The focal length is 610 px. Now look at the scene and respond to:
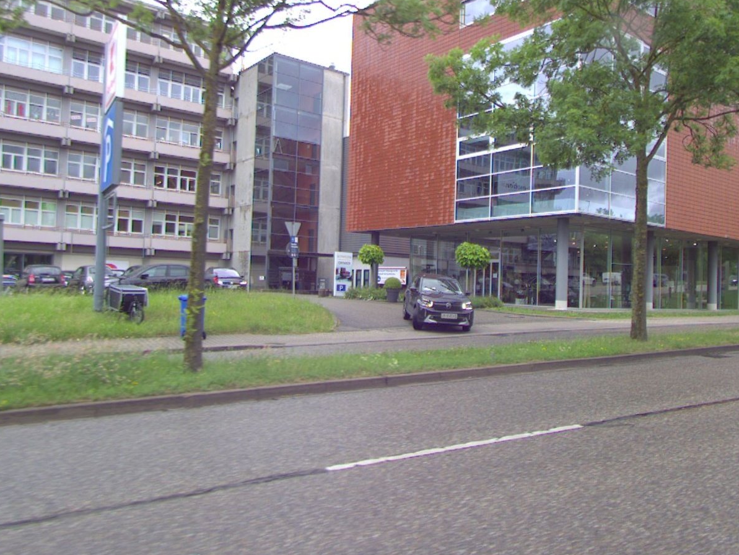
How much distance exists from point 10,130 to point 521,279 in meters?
41.8

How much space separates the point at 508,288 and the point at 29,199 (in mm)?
40012

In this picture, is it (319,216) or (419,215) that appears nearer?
(419,215)

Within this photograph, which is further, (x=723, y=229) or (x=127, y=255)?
(x=127, y=255)

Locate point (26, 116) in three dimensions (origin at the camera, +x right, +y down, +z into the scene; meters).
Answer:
(-28.57, -12.82, 49.69)

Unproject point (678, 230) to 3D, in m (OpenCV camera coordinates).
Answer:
(17.57, -2.57, 35.16)

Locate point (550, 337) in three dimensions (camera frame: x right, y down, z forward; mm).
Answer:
(3821, 1196, 12997)

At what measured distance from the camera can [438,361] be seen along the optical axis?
1004 centimetres

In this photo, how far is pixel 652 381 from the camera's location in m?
8.91

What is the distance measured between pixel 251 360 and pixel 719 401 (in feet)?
20.7

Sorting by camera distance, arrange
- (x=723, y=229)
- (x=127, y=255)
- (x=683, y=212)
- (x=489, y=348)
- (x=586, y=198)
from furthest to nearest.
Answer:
(x=127, y=255) → (x=723, y=229) → (x=683, y=212) → (x=586, y=198) → (x=489, y=348)

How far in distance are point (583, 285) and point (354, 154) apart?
16072 mm

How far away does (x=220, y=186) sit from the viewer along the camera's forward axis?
6062 centimetres

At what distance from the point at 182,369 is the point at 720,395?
711 centimetres

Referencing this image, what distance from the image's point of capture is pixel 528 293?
32.5 metres

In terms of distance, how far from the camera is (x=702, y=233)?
3636 centimetres

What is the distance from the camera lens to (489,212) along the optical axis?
29.8 metres

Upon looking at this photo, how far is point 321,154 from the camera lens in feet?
191

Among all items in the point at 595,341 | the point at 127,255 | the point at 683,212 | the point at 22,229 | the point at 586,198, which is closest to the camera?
the point at 595,341

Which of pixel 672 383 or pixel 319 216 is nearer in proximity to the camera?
pixel 672 383

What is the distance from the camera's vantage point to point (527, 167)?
28.0 m

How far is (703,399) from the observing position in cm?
760

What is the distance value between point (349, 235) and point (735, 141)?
106 feet
